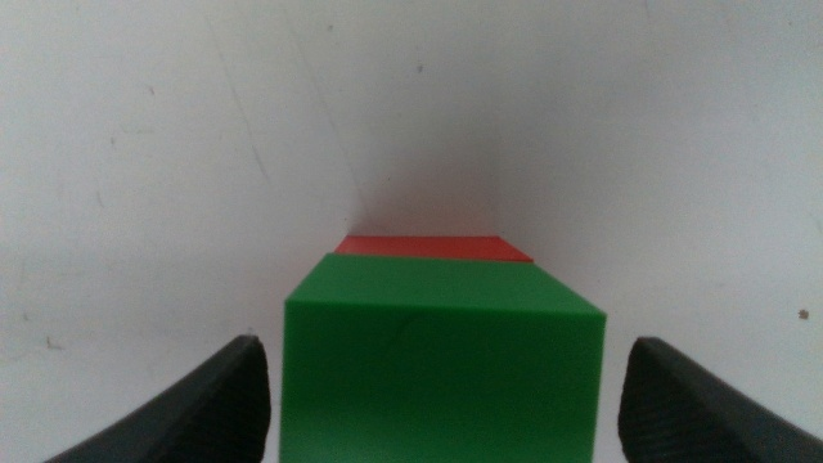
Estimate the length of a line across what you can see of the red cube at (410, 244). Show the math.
True span ≈ 5.3 cm
Edges: (343, 241), (519, 249)
Apparent span = √((519 − 343)² + (249 − 241)²) = 176 px
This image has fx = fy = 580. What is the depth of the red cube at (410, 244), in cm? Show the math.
Distance from the camera = focal length × true span ÷ apparent span = 580 × 5.3 ÷ 176 = 17.5 cm
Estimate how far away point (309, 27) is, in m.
0.172
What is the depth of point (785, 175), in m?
0.183
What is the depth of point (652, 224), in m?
0.184
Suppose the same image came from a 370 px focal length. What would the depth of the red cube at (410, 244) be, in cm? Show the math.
Distance from the camera = focal length × true span ÷ apparent span = 370 × 5.3 ÷ 176 = 11.1 cm
